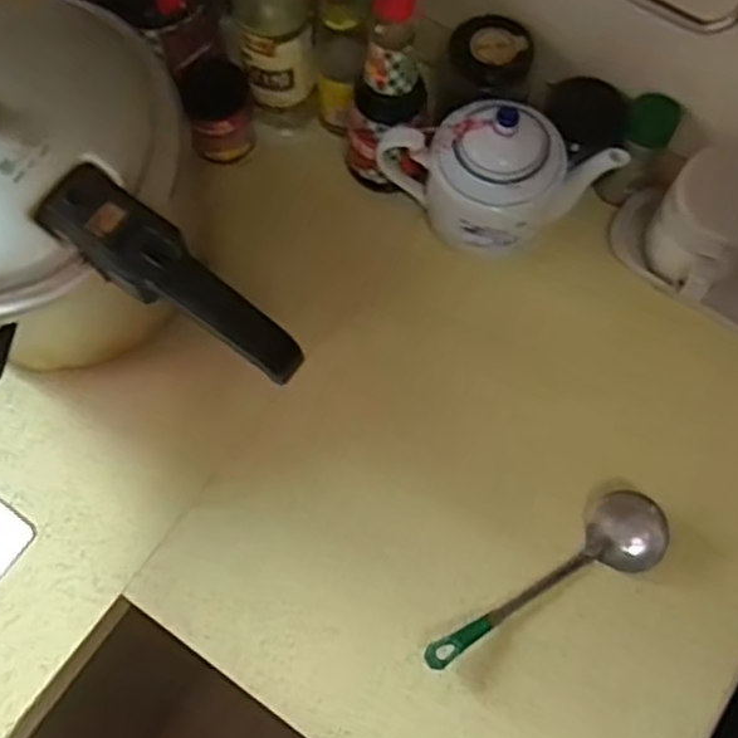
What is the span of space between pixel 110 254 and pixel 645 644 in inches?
19.19

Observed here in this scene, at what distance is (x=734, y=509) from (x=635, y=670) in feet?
0.51

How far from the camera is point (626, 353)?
28.87 inches

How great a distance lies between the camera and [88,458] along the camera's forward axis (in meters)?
0.68

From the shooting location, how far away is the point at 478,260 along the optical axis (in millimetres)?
770

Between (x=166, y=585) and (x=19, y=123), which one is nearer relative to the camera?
(x=19, y=123)

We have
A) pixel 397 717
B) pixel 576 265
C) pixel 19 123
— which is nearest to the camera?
pixel 19 123

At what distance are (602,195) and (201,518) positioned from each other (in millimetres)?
464

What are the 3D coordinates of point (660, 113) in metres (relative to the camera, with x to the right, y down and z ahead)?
(0.241, -0.211, 0.691)

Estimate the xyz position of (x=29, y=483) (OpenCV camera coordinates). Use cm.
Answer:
(-28.2, 9.5, 67.3)

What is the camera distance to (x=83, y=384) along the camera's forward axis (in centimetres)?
70.1

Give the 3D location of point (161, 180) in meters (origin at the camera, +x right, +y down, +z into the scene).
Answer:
(-0.143, -0.130, 0.568)

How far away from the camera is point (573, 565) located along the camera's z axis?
2.126 feet

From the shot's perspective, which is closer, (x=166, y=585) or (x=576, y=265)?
(x=166, y=585)

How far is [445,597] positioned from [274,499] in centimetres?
16.3

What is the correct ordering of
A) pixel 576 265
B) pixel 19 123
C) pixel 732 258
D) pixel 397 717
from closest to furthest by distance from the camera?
pixel 19 123, pixel 397 717, pixel 732 258, pixel 576 265

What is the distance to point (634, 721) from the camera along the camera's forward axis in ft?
2.02

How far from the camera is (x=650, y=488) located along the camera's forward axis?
27.18 inches

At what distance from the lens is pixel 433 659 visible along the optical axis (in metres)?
0.60

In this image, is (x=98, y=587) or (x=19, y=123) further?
(x=98, y=587)

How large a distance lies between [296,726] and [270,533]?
14.8 centimetres

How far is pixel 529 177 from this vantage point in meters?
0.66

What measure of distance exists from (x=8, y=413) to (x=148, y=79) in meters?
0.31
